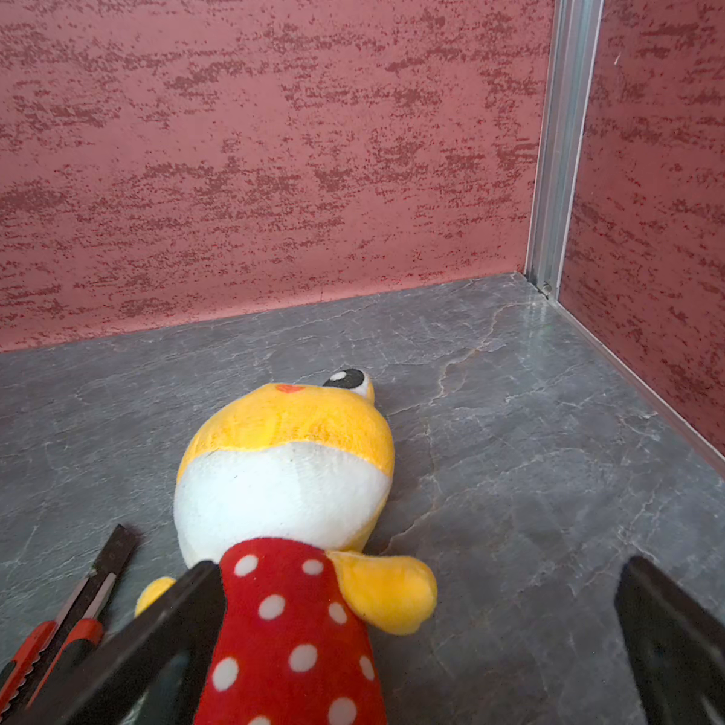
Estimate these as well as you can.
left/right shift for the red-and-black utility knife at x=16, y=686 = 16.8 cm to the left.
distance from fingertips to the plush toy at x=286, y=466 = 9.3 cm.
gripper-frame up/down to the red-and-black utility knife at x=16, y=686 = 11.0 cm down.
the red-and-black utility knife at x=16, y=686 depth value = 17.4 cm.
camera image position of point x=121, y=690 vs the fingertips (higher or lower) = Lower.
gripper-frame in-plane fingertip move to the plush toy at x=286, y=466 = 5.2 cm to the left, then 3.0 cm down.
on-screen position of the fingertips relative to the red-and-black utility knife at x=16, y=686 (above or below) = Above.
